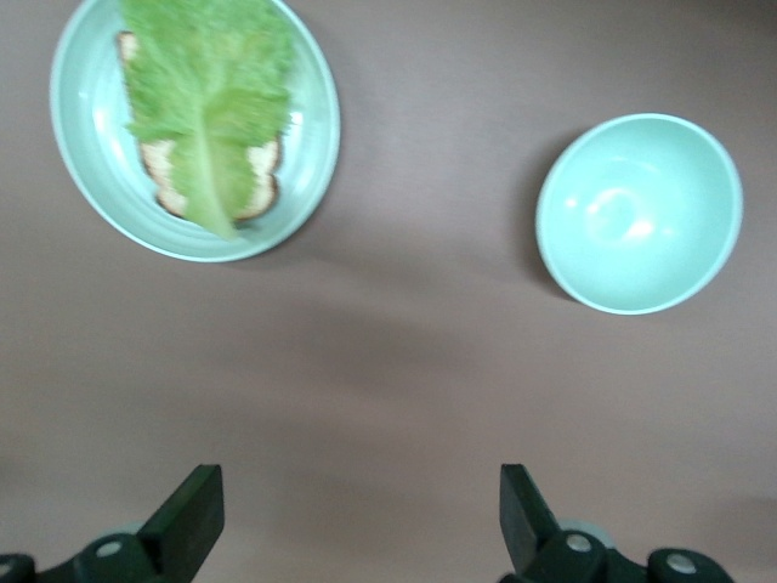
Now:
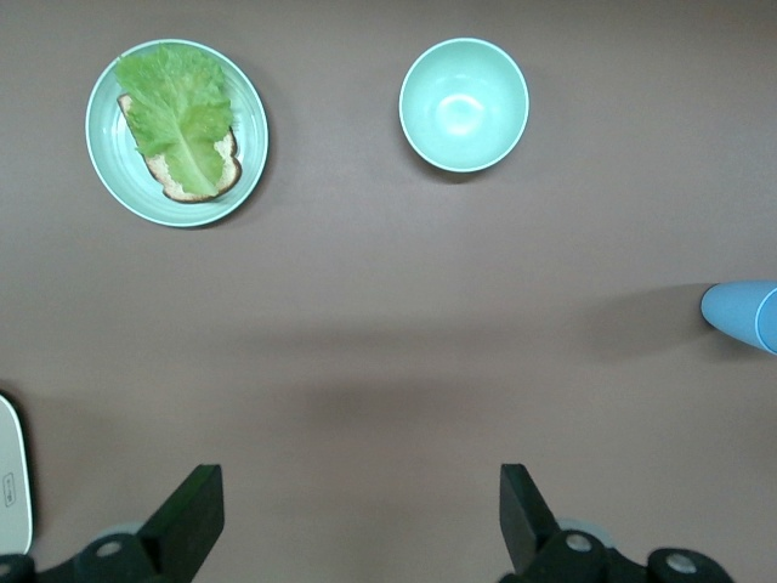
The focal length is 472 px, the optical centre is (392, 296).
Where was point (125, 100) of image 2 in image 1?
[129, 41]
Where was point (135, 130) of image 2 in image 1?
[133, 94]
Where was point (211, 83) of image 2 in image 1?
[271, 60]
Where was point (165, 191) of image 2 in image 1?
[159, 195]
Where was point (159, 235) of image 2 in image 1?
[137, 249]
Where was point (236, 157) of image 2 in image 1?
[276, 175]
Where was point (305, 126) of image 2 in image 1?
[389, 159]
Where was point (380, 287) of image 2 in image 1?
[424, 402]
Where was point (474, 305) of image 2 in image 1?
[536, 456]
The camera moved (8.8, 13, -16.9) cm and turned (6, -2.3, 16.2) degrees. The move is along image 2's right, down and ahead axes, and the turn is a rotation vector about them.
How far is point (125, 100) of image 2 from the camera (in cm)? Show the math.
Match in image 1: (129, 41)
Lens distortion: small
Corrected for the turn = (129, 41) rotated by (-6, 2.3, -16.2) degrees = (113, 180)
Disparity in y = 180 - 100 = 80 px
Pixels from centre = 180 - 296 = -116 px
Depth = (focal length * move down - pixels from centre * move ahead) / disparity = (472 * 13 - (-116) * (-16.9)) / 80 = (6136 - 1960.4) / 80 = 4175.6 / 80 = 52.2 cm
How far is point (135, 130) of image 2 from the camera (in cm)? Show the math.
Match in image 1: (133, 94)
Lens distortion: small
Corrected for the turn = (133, 94) rotated by (-6, 2.3, -16.2) degrees = (128, 226)
Disparity in y = 226 - 130 = 96 px
Pixels from centre = 226 - 296 = -70 px
Depth = (focal length * move down - pixels from centre * move ahead) / disparity = (472 * 13 - (-70) * (-16.9)) / 96 = (6136 - 1183) / 96 = 4953 / 96 = 51.6 cm
